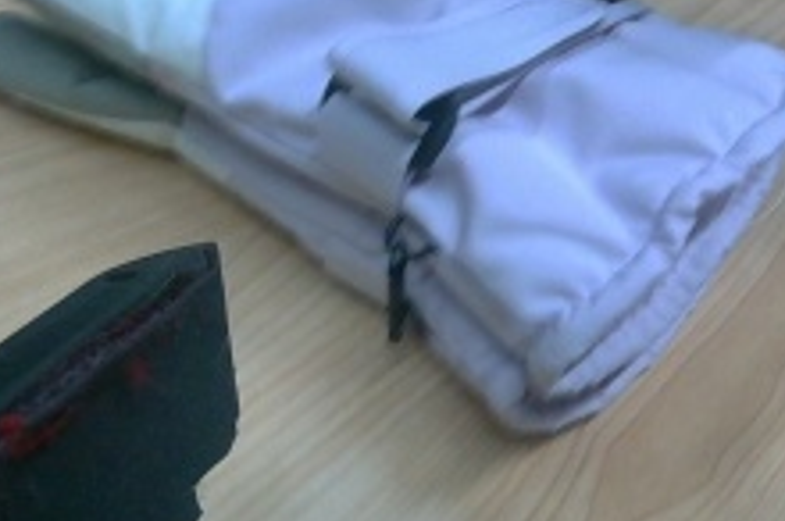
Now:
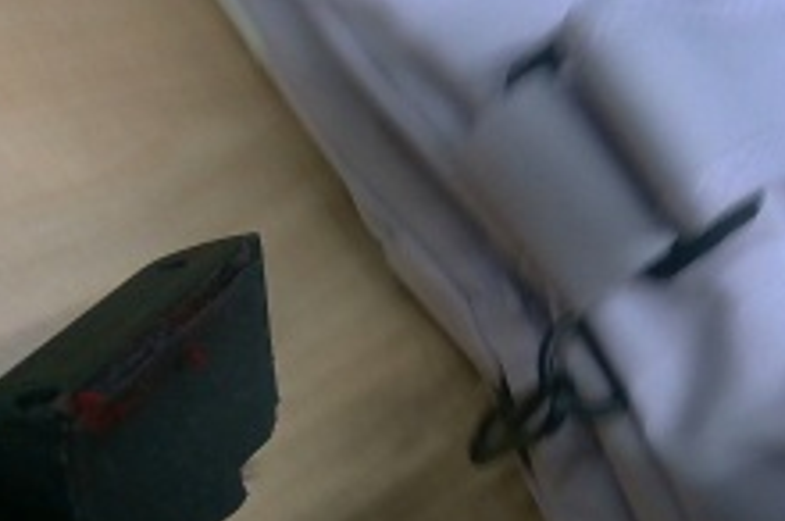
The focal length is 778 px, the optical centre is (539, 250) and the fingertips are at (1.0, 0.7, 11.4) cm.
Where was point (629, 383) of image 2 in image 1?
[433, 235]
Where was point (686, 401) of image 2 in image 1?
[459, 225]
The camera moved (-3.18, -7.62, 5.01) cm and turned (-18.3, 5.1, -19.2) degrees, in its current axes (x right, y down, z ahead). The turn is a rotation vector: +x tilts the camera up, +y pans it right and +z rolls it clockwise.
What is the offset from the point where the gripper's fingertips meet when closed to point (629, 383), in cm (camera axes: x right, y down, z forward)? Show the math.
In image 1: (433, 235)
Lens distortion: small
Corrected for the turn = (433, 235) rotated by (18.3, -5.1, 19.2) degrees = (408, -72)
Disparity in y = -72 − 383 = -455 px
Pixels from centre = -72 − 250 = -322 px
Depth = (focal length × move down − pixels from centre × move ahead) ÷ disparity = (778 × (-7.62) − (-322) × 5.01) ÷ (-455) = (-5928.36 − (-1613.22)) ÷ (-455) = -4315.14 ÷ (-455) = 9.5 cm
Right of the camera = (x − centre x) × depth ÷ focal length = (629 − 539) × 9.5 ÷ 778 = 1.1 cm
Down from the camera = (y − centre y) × depth ÷ focal length = (383 − 250) × 9.5 ÷ 778 = 1.6 cm
From the fingertips = (right, down, depth) − fingertips = (1.1, 1.6, 9.5) − (1.0, 0.7, 11.4) = (0.1, 0.9, -1.9) cm
Is that point where the fingertips would close? yes
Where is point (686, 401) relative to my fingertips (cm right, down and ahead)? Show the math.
In image 1: (459, 225)
Lens distortion: small
Corrected for the turn = (459, 225) rotated by (18.3, -5.1, 19.2) degrees = (438, -73)
Disparity in y = -73 − 401 = -474 px
Pixels from centre = -73 − 250 = -323 px
Depth = (focal length × move down − pixels from centre × move ahead) ÷ disparity = (778 × (-7.62) − (-323) × 5.01) ÷ (-474) = (-5928.36 − (-1618.23)) ÷ (-474) = -4310.13 ÷ (-474) = 9.1 cm
Right of the camera = (x − centre x) × depth ÷ focal length = (686 − 539) × 9.1 ÷ 778 = 1.7 cm
Down from the camera = (y − centre y) × depth ÷ focal length = (401 − 250) × 9.1 ÷ 778 = 1.8 cm
From the fingertips = (right, down, depth) − fingertips = (1.7, 1.8, 9.1) − (1.0, 0.7, 11.4) = (0.7, 1.1, -2.3) cm
Is that point where the fingertips would close? yes
